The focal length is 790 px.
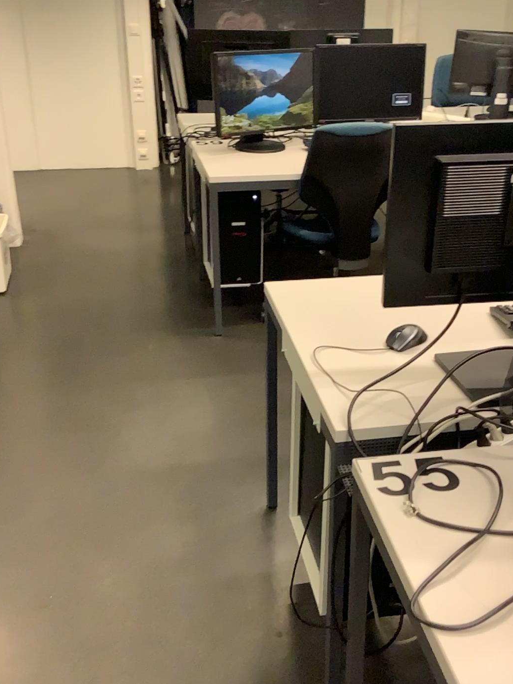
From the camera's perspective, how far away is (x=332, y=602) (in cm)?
154

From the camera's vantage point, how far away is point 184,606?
2.04 m

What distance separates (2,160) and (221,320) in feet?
6.07

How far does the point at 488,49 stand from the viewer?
452 centimetres

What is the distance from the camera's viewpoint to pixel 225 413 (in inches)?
116

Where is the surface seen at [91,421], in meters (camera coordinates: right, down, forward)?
(-0.60, 0.29, 2.91)

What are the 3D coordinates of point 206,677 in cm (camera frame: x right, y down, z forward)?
(-12, 78, 183)

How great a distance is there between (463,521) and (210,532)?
1254 millimetres

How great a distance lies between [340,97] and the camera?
12.8 ft

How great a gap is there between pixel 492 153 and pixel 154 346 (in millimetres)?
2270

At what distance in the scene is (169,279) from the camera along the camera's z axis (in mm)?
4282

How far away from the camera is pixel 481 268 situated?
1.51 metres

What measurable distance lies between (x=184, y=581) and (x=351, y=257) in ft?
5.50

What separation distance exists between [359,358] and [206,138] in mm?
2517

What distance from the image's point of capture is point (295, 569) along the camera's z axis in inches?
84.7

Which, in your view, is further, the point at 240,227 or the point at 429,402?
the point at 240,227

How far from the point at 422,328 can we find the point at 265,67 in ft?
7.54

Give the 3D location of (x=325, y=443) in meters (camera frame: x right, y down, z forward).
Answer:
(0.13, 0.19, 1.50)

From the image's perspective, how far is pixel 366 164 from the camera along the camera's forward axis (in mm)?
3181
